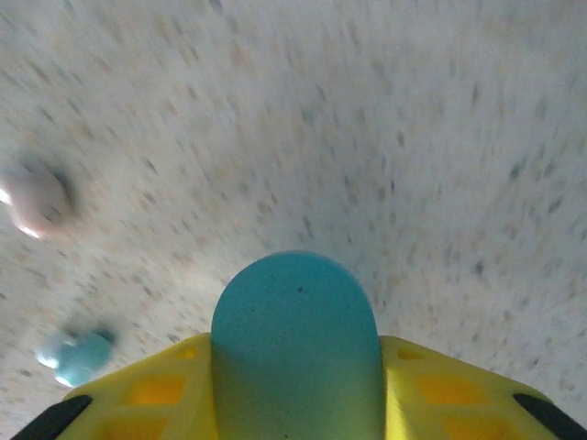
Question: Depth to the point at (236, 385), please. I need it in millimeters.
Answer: Approx. 80 millimeters

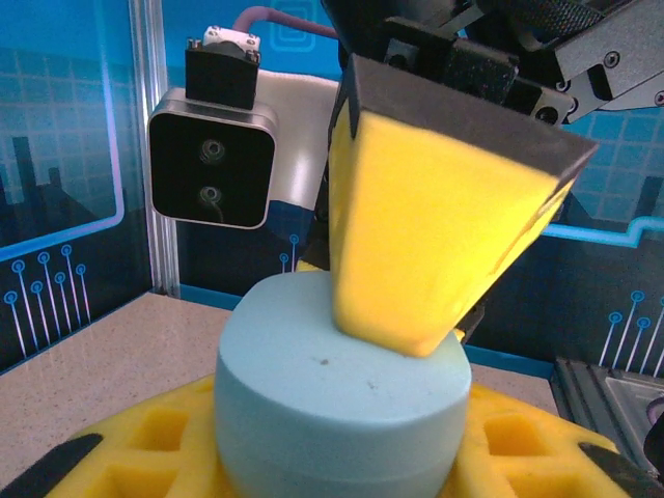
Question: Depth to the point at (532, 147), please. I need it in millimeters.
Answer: Approx. 69 millimeters

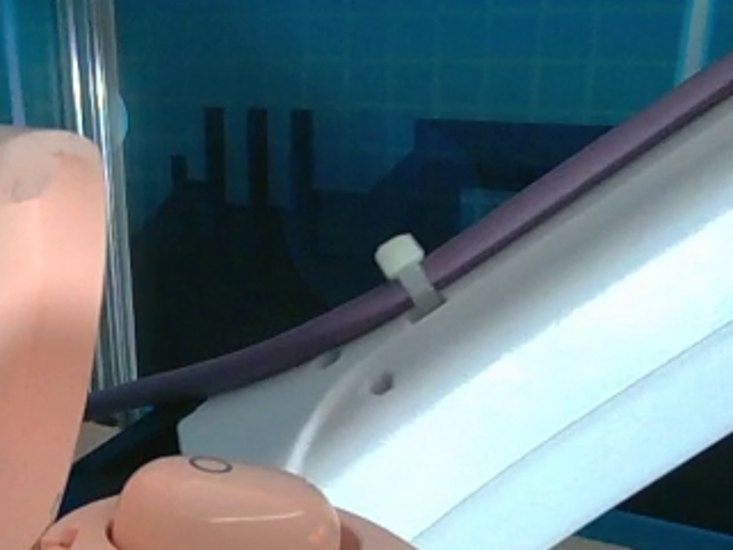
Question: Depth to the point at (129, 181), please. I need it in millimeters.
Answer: Approx. 836 millimeters

